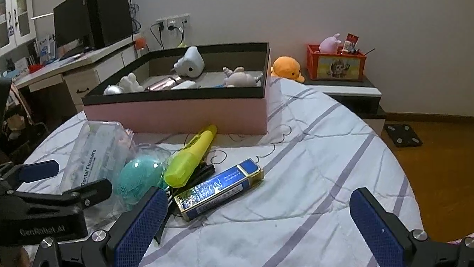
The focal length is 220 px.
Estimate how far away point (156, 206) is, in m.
0.092
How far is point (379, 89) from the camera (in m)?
1.392
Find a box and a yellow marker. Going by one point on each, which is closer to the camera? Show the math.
Box: pixel (342, 66), depth ≈ 112.3 cm
Yellow marker: pixel (187, 159), depth ≈ 18.3 cm
Comparison: 18.3 < 112.3
Closer: yellow marker
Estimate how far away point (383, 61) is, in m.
1.275
